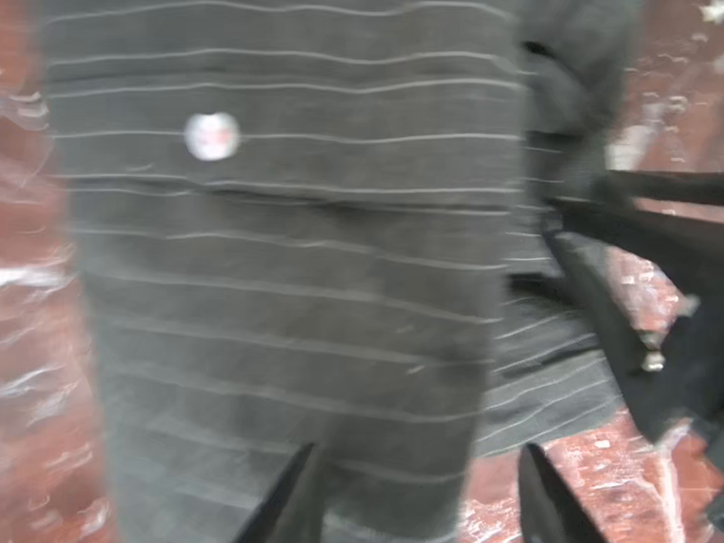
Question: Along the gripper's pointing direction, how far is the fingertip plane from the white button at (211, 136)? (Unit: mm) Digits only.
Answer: 53

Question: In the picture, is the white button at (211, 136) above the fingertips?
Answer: yes

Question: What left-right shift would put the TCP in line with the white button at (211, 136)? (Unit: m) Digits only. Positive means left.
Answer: 0.057

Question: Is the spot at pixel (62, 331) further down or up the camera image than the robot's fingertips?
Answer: up

